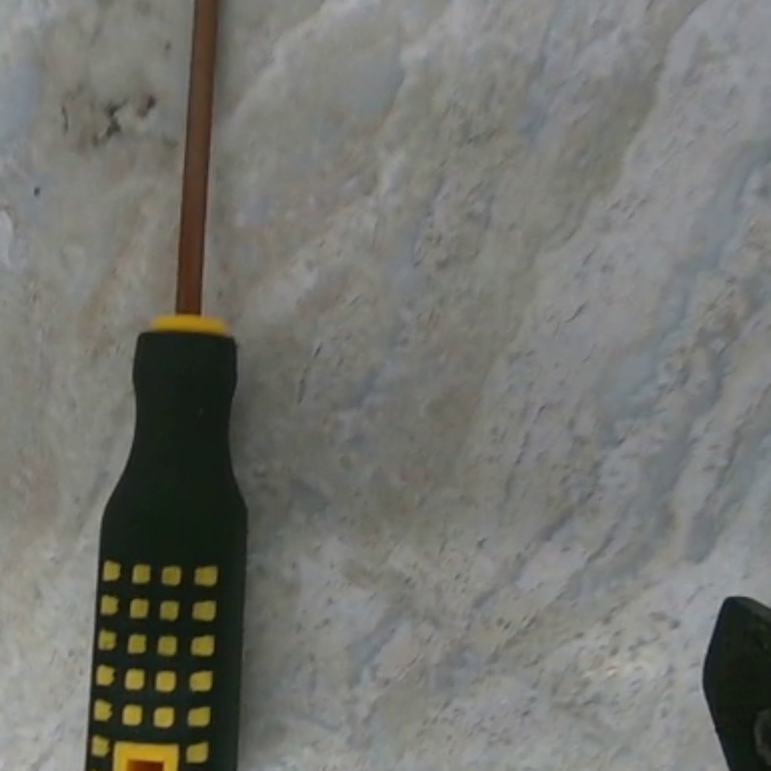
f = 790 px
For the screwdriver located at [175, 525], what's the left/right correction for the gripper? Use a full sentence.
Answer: The lateral shift required before the jaws line up with the screwdriver located at [175, 525] is 1.0 in to the left.
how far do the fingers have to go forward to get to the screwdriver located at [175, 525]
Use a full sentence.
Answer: To be level with the screwdriver located at [175, 525], the gripper must still advance 1.3 in.
